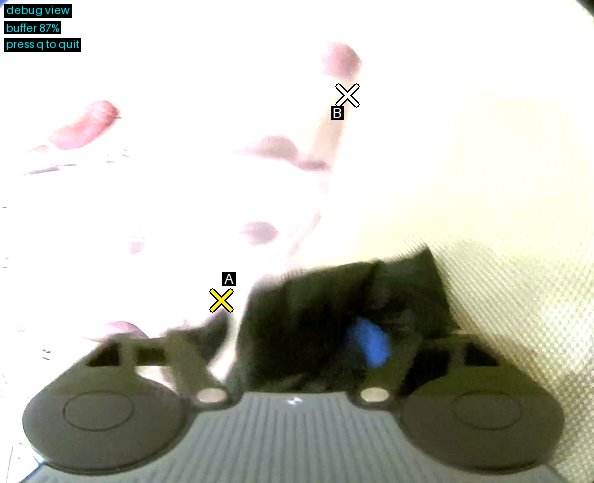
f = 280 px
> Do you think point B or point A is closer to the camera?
point B
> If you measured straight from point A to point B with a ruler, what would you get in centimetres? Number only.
40.5
